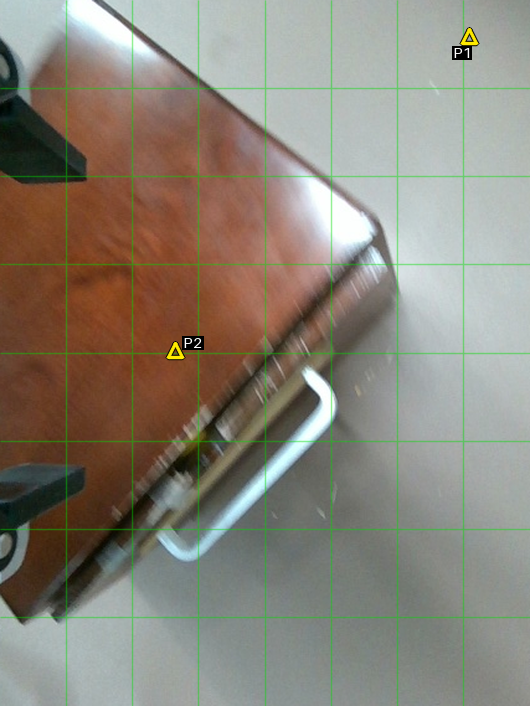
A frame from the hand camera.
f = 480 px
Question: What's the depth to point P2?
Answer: 11.2 inches

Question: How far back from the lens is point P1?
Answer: 17.3 inches

